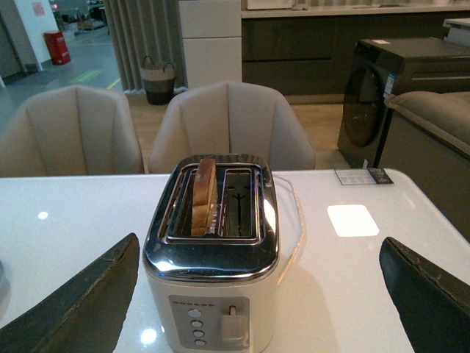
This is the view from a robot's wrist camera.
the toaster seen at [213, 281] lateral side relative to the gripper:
left
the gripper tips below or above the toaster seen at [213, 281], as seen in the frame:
above
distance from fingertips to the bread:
10.1 in
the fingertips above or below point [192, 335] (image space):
above
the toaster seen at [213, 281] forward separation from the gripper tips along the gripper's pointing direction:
4.7 in
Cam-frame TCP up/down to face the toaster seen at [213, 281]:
down
